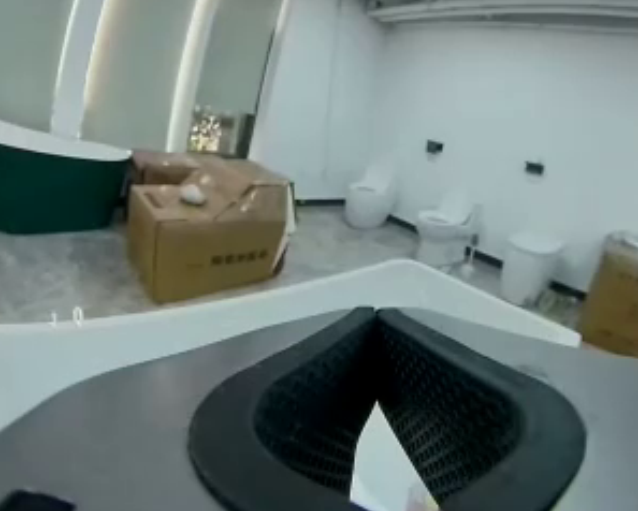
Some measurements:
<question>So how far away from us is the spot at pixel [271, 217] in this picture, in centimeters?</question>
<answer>182.5</answer>
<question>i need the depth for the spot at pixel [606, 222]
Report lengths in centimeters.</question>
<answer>208.1</answer>
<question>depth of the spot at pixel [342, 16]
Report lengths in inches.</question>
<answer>112.0</answer>
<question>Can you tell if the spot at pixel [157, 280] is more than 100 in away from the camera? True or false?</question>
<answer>False.</answer>
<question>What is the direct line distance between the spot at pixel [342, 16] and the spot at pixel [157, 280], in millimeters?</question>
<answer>3140</answer>
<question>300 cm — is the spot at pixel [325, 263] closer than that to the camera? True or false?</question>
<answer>True.</answer>
